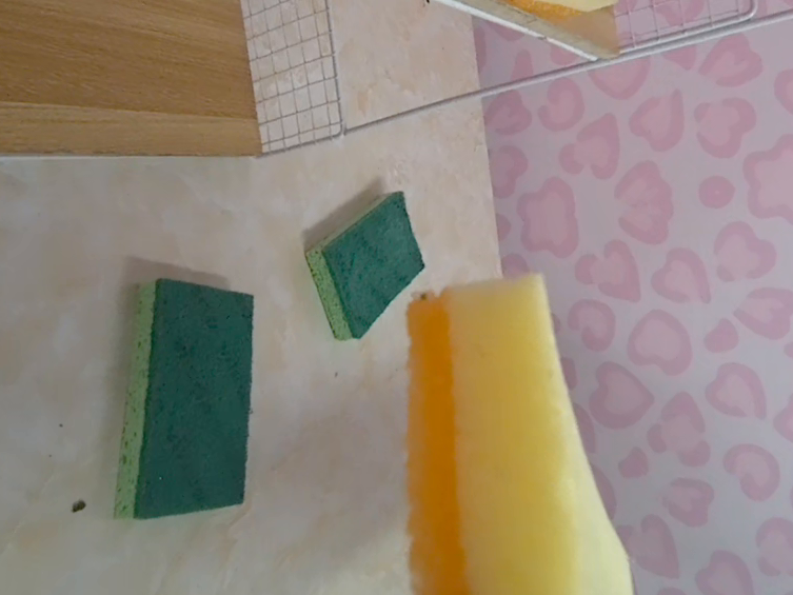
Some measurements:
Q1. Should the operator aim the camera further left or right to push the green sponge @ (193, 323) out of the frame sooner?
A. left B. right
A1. B

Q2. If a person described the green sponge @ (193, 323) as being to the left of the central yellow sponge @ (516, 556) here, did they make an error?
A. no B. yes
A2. A

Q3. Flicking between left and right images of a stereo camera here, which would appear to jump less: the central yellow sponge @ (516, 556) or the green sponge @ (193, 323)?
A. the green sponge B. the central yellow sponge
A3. A

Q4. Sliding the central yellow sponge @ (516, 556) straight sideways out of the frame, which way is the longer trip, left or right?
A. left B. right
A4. A

